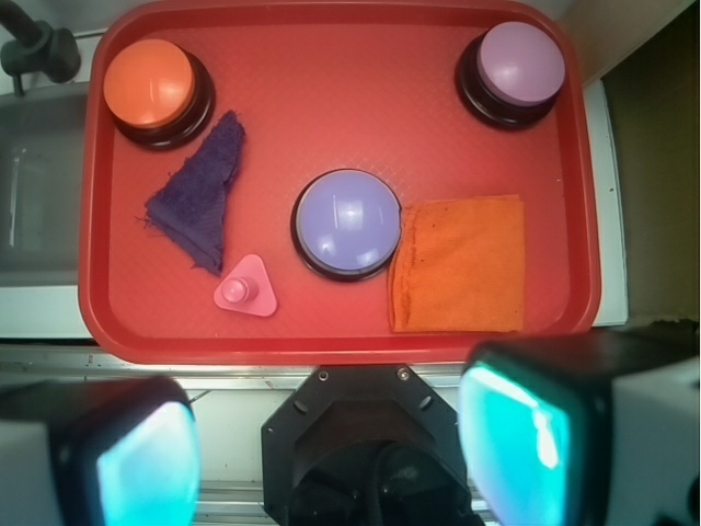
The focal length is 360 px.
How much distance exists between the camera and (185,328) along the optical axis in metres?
0.28

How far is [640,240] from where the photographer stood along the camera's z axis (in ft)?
0.93

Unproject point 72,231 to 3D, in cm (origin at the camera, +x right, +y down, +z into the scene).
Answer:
(-21.3, -3.0, 28.5)

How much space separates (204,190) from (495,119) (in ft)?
0.80

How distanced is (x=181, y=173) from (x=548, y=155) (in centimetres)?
30.4

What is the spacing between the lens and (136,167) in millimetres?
288

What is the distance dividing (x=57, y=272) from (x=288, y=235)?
7.60 inches

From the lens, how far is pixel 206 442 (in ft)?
0.91

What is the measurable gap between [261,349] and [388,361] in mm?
96

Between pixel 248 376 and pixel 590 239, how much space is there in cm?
29.3

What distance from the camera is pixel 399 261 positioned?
0.28 m

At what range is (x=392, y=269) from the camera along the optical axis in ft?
0.93

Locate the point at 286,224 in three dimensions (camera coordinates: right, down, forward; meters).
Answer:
(-0.037, -0.035, 0.287)

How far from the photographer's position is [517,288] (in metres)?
0.28

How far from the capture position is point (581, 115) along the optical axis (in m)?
0.28

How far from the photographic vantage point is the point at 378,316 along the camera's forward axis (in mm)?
284

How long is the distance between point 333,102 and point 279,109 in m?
0.04

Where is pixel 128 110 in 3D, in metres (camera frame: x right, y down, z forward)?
(-0.155, -0.120, 0.264)
